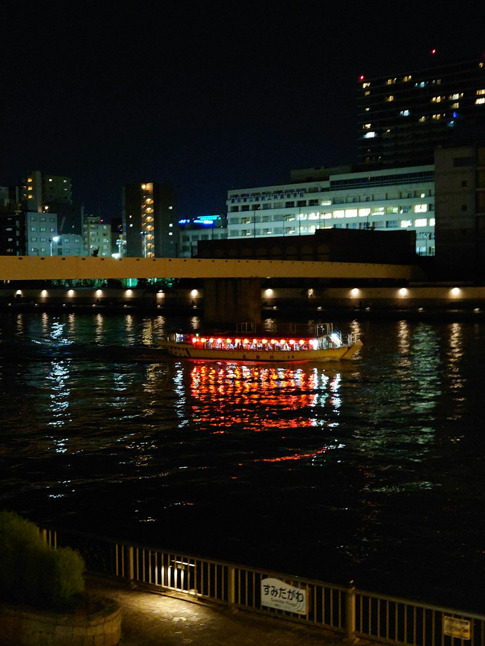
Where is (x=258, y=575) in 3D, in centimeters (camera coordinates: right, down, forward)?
(37, 576, 1706)

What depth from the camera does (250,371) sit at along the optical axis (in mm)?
56312

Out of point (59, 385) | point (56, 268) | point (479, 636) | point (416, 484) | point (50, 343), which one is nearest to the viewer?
point (479, 636)

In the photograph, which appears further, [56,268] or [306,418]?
[56,268]

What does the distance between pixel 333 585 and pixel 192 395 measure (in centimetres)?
3472

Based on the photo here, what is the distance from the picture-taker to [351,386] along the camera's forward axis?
46.7 m

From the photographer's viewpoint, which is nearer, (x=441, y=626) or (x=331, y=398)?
(x=441, y=626)

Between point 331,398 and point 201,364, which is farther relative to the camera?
point 201,364

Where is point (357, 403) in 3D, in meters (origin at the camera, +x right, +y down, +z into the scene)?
(6.23, 4.40, 40.66)

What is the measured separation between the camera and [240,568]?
1071 cm

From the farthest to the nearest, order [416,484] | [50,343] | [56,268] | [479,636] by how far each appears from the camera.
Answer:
[50,343], [56,268], [416,484], [479,636]

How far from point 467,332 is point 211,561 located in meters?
72.7

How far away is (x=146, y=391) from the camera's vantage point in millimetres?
45906

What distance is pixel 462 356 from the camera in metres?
59.7

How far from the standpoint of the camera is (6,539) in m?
10.5

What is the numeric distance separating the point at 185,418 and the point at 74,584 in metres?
27.3

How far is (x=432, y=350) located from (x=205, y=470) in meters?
41.4

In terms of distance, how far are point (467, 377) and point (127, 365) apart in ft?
82.5

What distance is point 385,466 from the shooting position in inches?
1064

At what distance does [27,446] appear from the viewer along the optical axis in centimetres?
3081

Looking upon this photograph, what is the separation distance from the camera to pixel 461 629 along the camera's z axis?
10.1 m

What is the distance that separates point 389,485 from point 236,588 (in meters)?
9.46

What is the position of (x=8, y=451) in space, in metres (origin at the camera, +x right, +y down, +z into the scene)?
(-9.29, 5.13, 29.75)
